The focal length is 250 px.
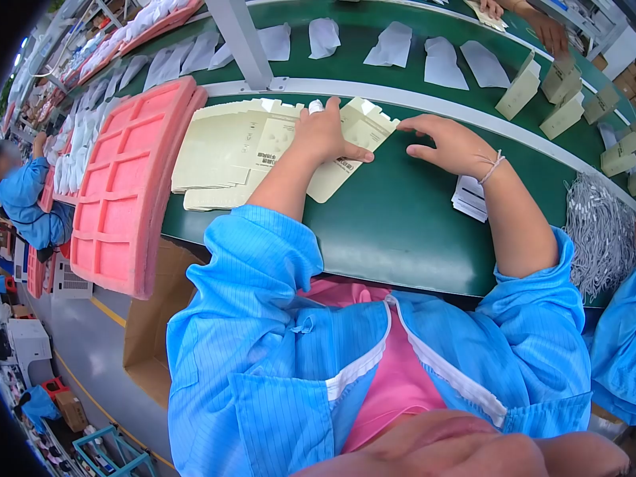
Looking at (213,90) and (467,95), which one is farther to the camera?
(213,90)

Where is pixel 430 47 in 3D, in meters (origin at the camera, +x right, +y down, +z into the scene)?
(0.219, -0.403, 0.356)

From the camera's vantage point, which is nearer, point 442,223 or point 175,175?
point 442,223

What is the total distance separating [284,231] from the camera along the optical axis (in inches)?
11.40

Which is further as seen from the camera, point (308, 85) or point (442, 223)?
point (308, 85)

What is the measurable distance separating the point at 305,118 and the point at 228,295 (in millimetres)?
263

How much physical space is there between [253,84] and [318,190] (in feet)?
0.832

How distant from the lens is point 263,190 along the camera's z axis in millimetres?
293

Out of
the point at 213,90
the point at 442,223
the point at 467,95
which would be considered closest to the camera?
the point at 442,223

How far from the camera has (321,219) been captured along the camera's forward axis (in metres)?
0.357

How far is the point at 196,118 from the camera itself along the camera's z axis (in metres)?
0.383

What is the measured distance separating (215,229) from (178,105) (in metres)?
0.291

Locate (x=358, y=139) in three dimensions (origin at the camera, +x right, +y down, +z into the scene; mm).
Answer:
(61, -157, 362)

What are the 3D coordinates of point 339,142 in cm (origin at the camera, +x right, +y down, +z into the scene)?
(2.8, -13.1, 31.8)

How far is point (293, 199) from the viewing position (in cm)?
29.5

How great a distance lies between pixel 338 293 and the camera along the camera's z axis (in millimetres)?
434

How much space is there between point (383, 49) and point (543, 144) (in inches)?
15.07

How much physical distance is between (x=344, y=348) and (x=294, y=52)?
21.92 inches

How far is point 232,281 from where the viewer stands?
0.276m

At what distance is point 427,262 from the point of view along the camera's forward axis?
0.320 metres

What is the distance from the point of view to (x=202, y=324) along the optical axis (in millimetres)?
217

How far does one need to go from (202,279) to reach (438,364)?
268mm

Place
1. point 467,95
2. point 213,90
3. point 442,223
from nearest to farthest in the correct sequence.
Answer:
point 442,223
point 467,95
point 213,90
